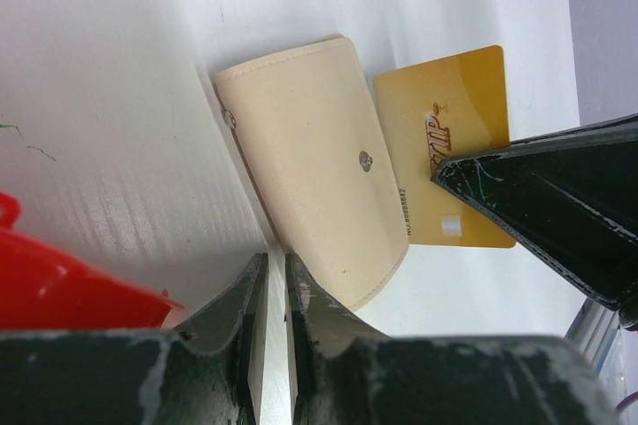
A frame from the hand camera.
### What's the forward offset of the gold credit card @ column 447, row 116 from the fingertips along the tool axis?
around 5.4cm

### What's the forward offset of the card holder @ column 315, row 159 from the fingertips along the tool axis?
around 3.2cm

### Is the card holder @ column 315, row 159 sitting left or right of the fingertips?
right

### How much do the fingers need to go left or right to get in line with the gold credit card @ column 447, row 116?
7.4cm to the right

